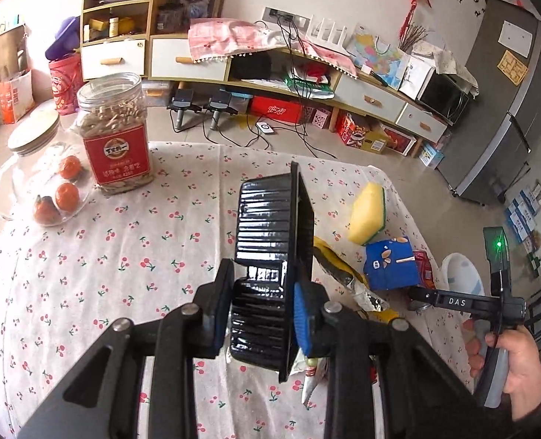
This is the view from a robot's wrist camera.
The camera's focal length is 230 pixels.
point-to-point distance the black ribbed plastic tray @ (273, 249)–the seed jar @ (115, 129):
9in.
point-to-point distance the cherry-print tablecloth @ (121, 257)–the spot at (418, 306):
16in.
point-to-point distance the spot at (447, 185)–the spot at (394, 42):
44in.
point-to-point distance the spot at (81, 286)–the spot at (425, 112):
67in.
